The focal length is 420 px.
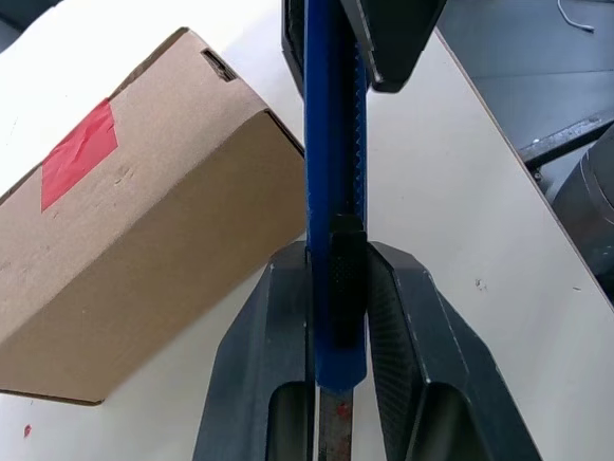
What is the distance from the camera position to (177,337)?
0.661ft

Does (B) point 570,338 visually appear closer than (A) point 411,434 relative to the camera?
No

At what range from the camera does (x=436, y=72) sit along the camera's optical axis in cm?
22.8

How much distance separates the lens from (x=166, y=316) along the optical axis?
0.18m

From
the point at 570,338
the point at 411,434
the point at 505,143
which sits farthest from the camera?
the point at 505,143

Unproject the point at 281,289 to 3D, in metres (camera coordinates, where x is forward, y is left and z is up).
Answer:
(0.074, 0.004, -0.010)

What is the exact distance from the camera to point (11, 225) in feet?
0.64

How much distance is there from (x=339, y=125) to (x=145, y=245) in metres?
0.09

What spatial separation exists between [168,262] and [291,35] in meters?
0.09

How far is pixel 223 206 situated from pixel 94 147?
0.273ft

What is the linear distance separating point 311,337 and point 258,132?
8.6 centimetres

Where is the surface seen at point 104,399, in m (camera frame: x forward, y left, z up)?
(0.209, 0.103, -0.085)

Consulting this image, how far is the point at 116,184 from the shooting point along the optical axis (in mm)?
159

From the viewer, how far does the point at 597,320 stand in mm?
133

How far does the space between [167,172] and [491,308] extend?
12.4 centimetres

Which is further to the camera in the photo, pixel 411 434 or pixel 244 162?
pixel 244 162

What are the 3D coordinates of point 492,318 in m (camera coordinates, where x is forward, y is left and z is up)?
(0.148, -0.066, -0.032)

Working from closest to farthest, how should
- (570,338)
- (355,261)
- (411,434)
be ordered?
1. (411,434)
2. (355,261)
3. (570,338)

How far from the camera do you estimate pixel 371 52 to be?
7.6 cm

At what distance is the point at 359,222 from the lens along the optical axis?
9.1 centimetres

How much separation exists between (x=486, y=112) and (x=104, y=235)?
0.577 ft

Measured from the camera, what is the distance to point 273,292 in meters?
0.07

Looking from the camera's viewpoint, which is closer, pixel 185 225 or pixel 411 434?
pixel 411 434
